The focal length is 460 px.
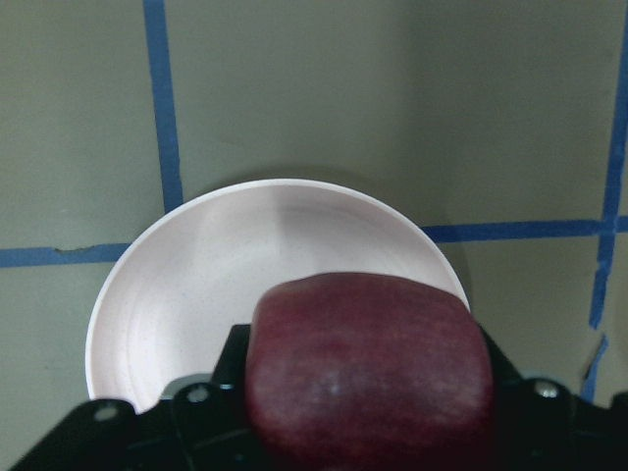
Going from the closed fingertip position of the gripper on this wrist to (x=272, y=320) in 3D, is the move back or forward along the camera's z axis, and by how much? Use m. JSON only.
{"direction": "back", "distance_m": 0.030}

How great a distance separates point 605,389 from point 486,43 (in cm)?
22.2

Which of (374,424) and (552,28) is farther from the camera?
(552,28)

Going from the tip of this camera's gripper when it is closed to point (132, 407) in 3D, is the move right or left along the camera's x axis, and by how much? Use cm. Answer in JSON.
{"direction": "left", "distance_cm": 5.6}

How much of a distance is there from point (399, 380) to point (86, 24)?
21.3 cm

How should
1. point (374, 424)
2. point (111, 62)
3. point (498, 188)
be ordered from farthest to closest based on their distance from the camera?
point (498, 188), point (111, 62), point (374, 424)

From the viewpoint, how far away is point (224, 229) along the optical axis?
23.1 centimetres

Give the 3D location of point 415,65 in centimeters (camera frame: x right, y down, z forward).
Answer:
(4.7, -8.5, 23.1)

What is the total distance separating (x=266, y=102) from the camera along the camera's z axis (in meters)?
0.230

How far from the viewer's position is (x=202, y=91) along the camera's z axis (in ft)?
0.743

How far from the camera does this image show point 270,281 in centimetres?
24.4

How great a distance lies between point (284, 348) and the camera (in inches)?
4.66

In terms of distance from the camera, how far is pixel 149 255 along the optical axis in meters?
0.223

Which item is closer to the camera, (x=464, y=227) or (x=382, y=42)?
(x=382, y=42)

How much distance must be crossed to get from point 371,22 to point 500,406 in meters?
0.186

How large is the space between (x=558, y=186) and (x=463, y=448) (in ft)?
0.618

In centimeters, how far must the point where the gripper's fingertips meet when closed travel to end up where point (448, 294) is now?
3.8

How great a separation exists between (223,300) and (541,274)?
0.180 m

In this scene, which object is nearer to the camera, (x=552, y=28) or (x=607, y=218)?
(x=552, y=28)

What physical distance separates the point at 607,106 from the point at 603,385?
0.554 feet

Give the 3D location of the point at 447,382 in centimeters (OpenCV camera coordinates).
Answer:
(3.1, 3.7, 11.4)

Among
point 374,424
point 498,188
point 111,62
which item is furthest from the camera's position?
point 498,188

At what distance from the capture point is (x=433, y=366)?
11.6 cm

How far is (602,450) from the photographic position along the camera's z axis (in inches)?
3.78

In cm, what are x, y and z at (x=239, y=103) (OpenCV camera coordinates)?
(-4.1, -6.5, 22.9)

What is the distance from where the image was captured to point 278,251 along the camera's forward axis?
24.1 cm

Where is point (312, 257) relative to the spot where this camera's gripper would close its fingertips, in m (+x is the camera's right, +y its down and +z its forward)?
(-0.016, -0.026, 0.083)
